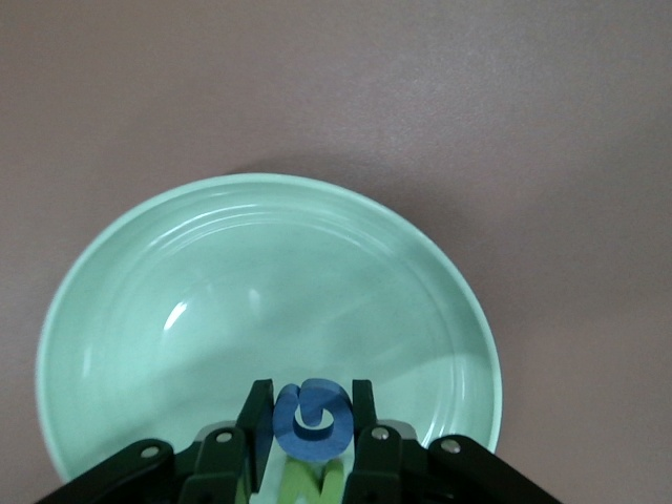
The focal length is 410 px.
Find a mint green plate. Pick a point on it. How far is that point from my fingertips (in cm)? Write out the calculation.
Where the fingertips would meet: at (311, 401), depth ≈ 16.4 cm
Mint green plate: at (234, 280), depth ≈ 18.5 cm
Forward = object depth - fingertip depth = 18.5 - 16.4 = 2.1 cm
Right of the fingertips ≈ -3.6 cm
Down from the fingertips ≈ -4.7 cm
Total distance = √(forward² + right² + down²) = √(2.1² + (-3.6)² + (-4.7)²) = 6.3 cm
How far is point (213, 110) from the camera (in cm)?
17.6
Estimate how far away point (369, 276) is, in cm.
18.0
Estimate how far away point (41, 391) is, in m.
0.18
